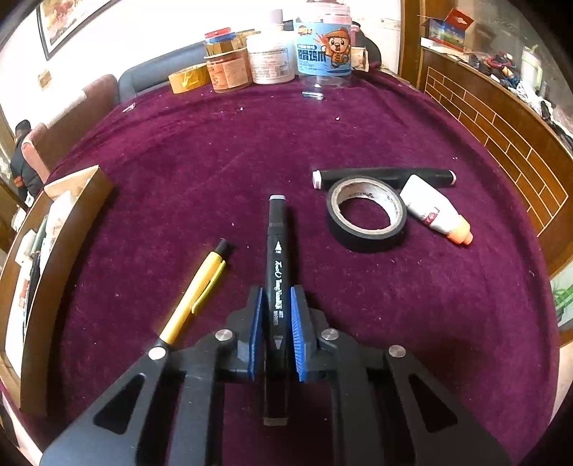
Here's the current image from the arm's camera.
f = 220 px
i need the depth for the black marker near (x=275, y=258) The black marker near (x=275, y=258) sits about 126 millimeters away.
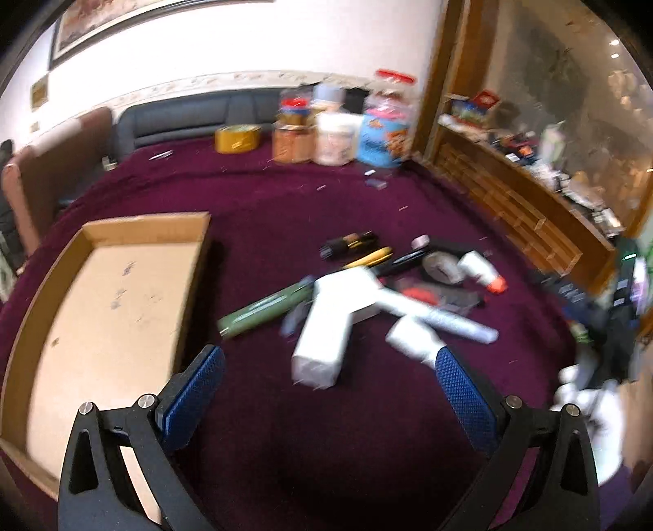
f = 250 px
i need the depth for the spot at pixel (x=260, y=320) The spot at pixel (x=260, y=320) sits about 195 millimeters away.
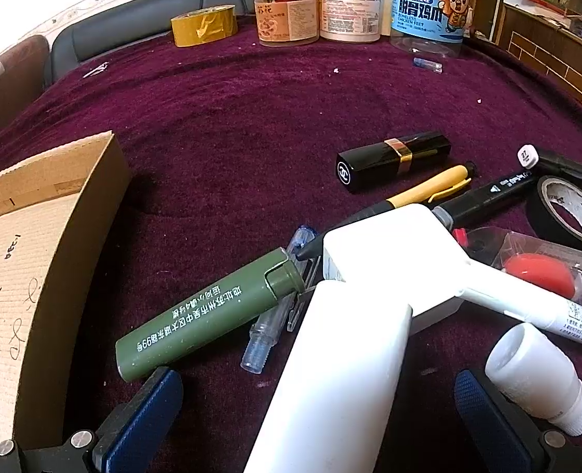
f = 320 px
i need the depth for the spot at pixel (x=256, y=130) The spot at pixel (x=256, y=130) sits about 212 millimeters away.
